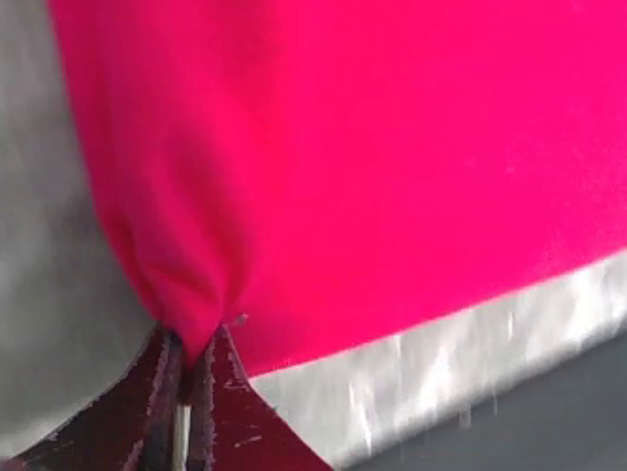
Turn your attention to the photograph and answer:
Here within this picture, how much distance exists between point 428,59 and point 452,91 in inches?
0.42

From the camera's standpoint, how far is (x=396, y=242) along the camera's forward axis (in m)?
0.174

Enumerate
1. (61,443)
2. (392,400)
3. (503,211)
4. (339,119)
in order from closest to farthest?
(61,443), (339,119), (503,211), (392,400)

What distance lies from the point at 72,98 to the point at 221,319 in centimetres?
5.4

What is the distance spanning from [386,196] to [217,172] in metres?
0.045

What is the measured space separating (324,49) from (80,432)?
8.9 centimetres

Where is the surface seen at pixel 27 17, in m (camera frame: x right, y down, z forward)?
(-0.045, -0.035, 0.113)

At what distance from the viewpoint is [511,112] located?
0.584 feet

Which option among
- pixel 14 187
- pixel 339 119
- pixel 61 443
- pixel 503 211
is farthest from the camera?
pixel 503 211

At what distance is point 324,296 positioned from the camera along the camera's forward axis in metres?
0.168

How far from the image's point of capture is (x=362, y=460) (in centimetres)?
22.2

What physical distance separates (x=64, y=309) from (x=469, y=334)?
0.129m

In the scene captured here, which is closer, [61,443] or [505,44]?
[61,443]

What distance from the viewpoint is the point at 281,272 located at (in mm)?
160

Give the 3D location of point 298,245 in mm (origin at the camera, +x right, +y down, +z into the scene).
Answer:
(-4, 2, 160)

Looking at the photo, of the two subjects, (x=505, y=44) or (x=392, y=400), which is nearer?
(x=505, y=44)

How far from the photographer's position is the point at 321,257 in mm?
164

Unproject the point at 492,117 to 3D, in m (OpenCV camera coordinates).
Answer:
(0.041, -0.027, 0.176)

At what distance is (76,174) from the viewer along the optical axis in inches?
5.07

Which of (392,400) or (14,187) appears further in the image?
(392,400)

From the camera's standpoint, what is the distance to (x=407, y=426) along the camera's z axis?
228 mm

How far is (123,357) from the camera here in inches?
6.01
